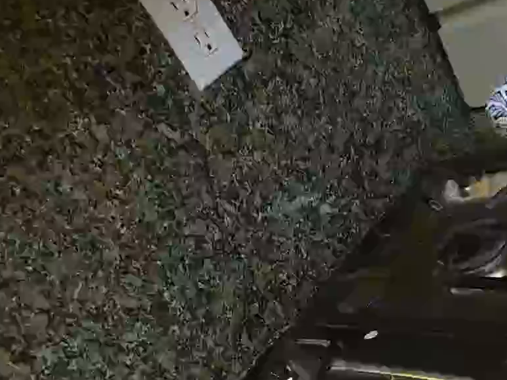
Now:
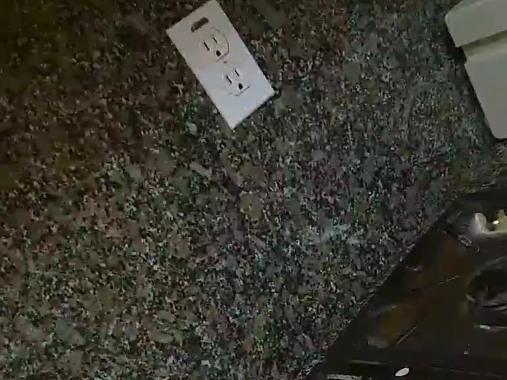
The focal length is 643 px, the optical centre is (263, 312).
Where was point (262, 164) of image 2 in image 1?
[232, 128]
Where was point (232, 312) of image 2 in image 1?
[201, 278]
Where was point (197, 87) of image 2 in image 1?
[165, 47]
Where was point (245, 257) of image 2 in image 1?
[214, 221]
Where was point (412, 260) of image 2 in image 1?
[383, 226]
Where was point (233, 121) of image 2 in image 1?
[201, 82]
